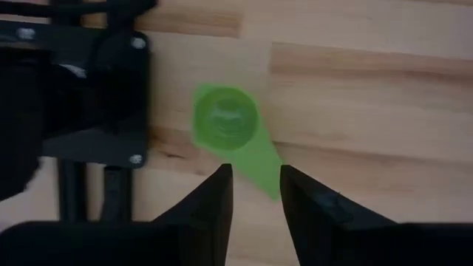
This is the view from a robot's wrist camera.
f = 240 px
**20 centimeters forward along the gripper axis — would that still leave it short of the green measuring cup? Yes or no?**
No

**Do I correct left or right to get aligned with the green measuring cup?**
left

